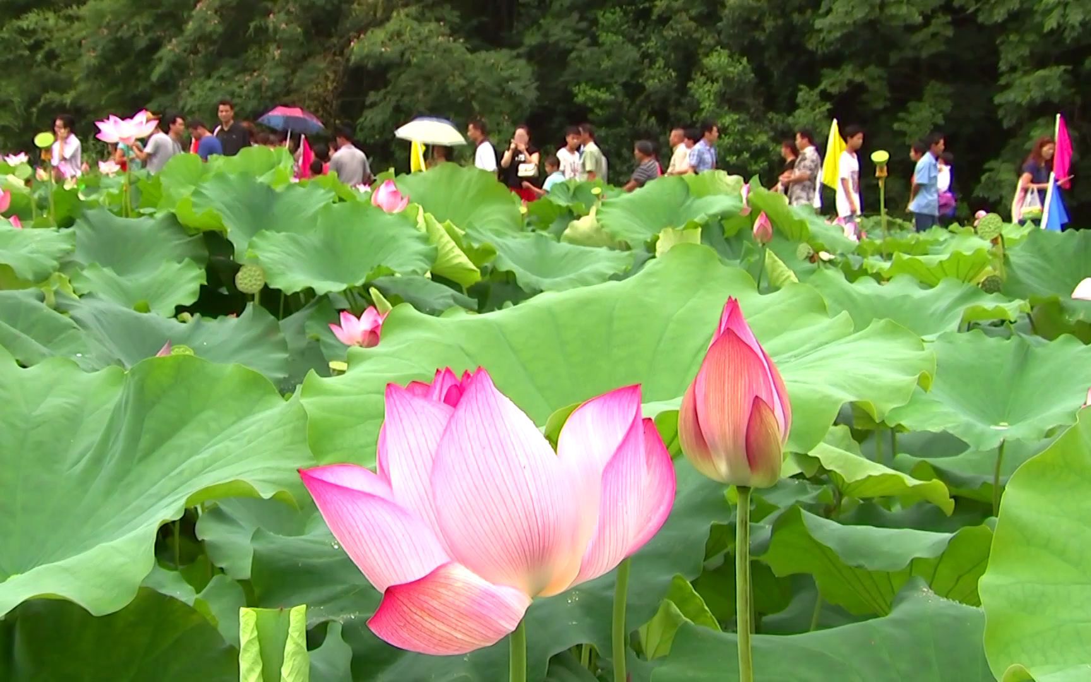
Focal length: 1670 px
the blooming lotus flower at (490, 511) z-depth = 1029 millimeters
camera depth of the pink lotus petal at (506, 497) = 1030 millimeters
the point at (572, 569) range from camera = 1037 millimeters
